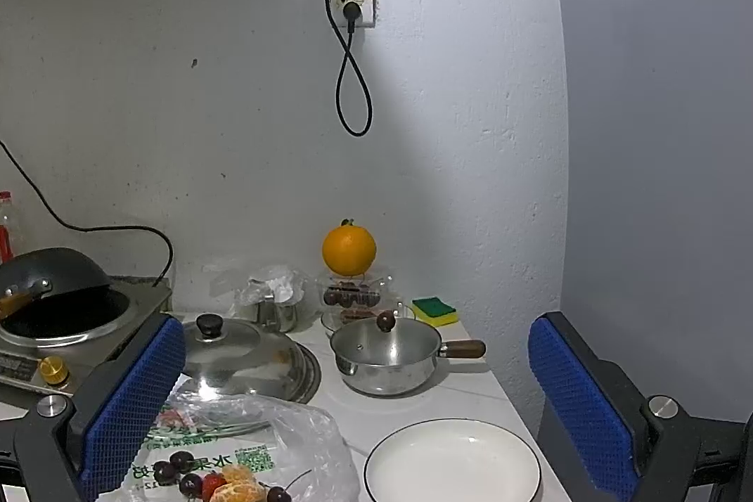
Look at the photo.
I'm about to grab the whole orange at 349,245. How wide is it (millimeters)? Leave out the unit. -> 92
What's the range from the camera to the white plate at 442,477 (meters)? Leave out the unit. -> 0.390
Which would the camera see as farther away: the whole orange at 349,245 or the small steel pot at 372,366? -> whole orange
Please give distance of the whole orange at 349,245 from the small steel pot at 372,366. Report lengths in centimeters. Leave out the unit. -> 22.8
